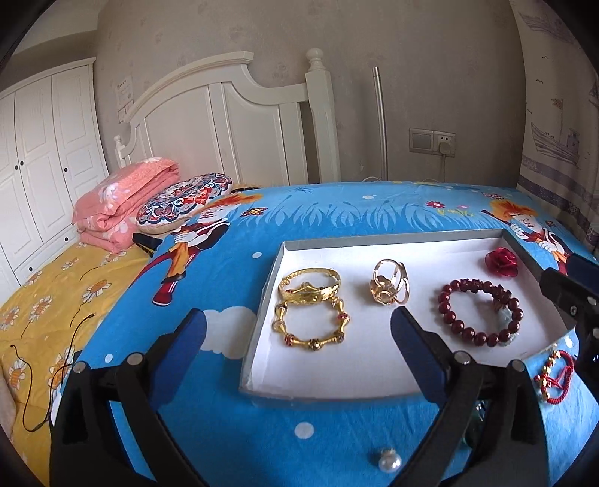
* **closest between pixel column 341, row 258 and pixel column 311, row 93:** Pixel column 341, row 258
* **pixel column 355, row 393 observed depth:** 13.2 centimetres
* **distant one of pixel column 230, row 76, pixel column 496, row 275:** Pixel column 230, row 76
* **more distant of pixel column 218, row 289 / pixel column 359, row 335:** Pixel column 218, row 289
